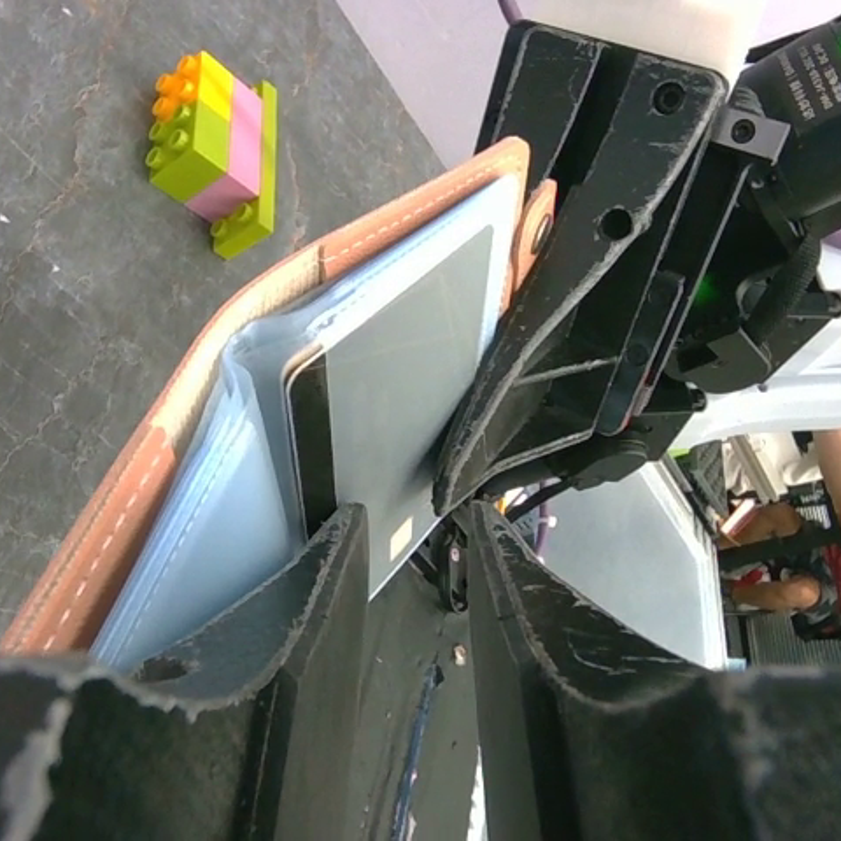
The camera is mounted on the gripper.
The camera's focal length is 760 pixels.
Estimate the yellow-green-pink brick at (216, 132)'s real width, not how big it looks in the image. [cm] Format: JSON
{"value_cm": 5.9}
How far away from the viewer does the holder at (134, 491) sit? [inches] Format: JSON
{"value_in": 3.9}
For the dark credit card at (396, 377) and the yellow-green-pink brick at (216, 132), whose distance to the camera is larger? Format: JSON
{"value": "yellow-green-pink brick"}
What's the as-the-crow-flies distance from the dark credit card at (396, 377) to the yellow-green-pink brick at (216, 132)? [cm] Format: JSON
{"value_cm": 25.6}
